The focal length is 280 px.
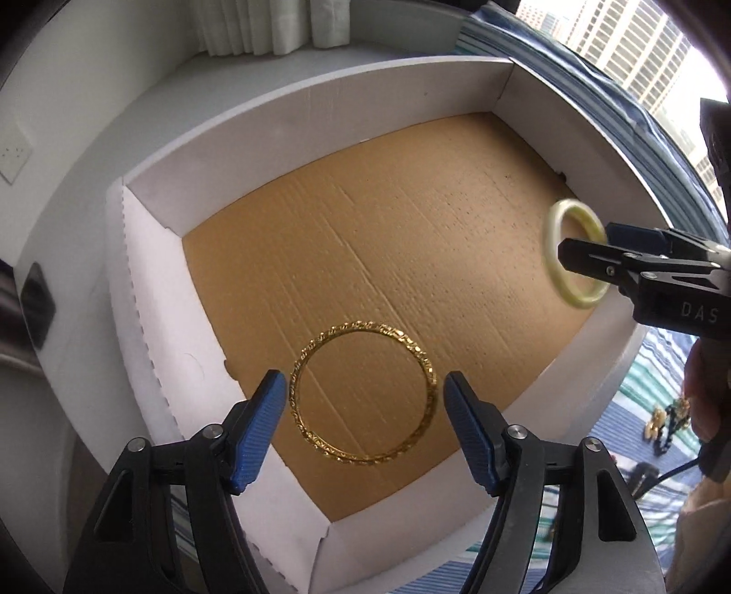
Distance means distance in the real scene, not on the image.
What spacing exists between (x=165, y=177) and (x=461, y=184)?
0.267 m

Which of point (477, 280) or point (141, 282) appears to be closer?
point (141, 282)

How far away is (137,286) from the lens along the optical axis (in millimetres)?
126

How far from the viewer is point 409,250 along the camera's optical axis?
22.8 centimetres

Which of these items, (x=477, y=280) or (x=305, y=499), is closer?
(x=305, y=499)

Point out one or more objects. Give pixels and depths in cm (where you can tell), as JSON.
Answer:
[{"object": "white cardboard box", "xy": [151, 347], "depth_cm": 11.8}, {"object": "jade bangle", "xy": [555, 255]}, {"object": "gold bangle", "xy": [363, 394]}]

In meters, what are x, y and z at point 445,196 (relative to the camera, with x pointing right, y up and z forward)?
(0.078, 0.101, 0.247)

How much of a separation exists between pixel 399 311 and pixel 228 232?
0.163 metres

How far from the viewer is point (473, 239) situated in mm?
236

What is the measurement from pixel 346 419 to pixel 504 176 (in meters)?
0.292

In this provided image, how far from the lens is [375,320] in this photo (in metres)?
0.210

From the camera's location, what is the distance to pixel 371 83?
0.192 m

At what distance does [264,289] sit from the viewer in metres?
0.212

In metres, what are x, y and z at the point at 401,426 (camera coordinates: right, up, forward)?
(0.028, -0.089, 0.186)

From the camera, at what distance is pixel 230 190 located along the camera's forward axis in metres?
0.217

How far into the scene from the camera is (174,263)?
18.9cm

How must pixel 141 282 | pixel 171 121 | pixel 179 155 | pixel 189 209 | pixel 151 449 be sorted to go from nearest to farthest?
pixel 151 449 < pixel 141 282 < pixel 179 155 < pixel 189 209 < pixel 171 121

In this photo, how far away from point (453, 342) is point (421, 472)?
103mm
